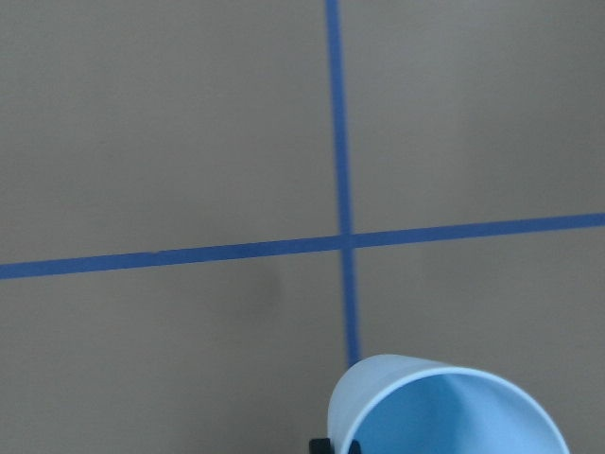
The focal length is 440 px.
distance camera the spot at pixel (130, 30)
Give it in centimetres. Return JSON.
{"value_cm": 30.8}
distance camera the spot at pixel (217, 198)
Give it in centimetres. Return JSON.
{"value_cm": 31.4}
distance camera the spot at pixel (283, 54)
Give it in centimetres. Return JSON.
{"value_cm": 31.9}
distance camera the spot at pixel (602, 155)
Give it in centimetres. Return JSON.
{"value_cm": 34.5}
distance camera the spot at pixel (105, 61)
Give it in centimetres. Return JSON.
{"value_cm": 30.6}
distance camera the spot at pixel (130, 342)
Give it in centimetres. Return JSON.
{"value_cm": 30.7}
